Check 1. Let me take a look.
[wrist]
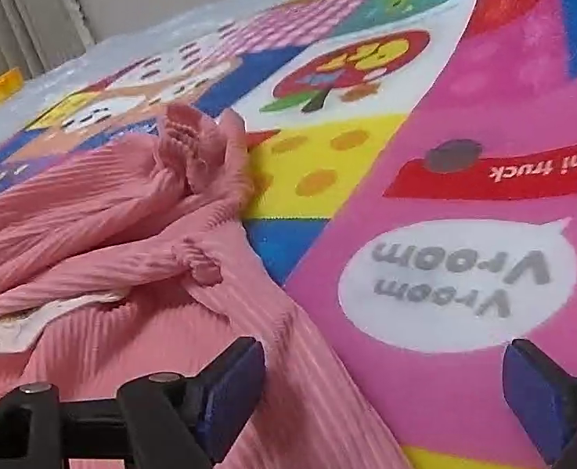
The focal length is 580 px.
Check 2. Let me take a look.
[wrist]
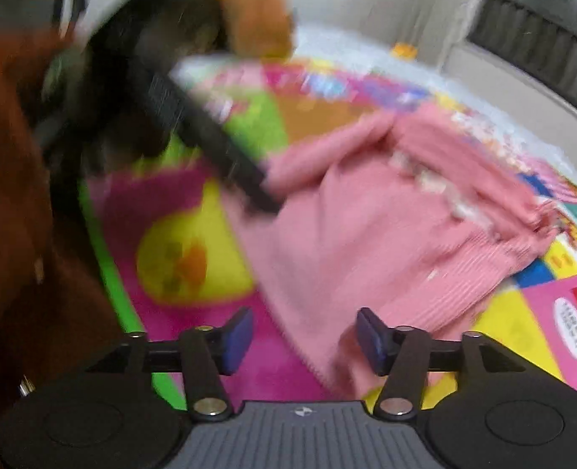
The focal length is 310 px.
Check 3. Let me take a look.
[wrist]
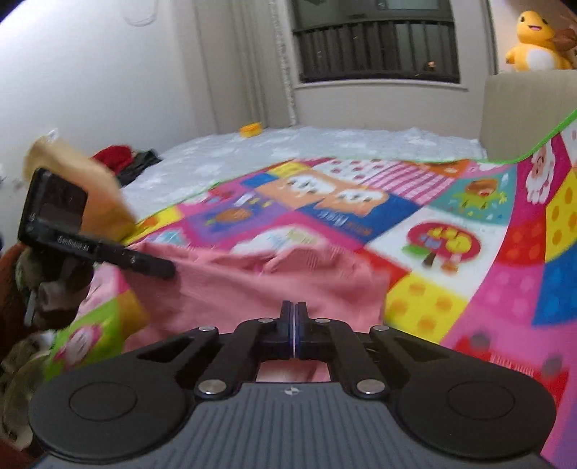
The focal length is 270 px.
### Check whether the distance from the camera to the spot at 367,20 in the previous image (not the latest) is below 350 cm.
yes

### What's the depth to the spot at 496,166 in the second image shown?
~33.9 cm

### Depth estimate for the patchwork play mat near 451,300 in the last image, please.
~29.1 cm

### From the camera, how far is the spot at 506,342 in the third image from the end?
~16.2 cm

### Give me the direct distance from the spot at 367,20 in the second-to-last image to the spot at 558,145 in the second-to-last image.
~163.4 cm

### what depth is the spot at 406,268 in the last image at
~35.7 cm

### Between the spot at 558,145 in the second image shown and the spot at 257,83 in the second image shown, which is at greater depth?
the spot at 558,145 in the second image shown

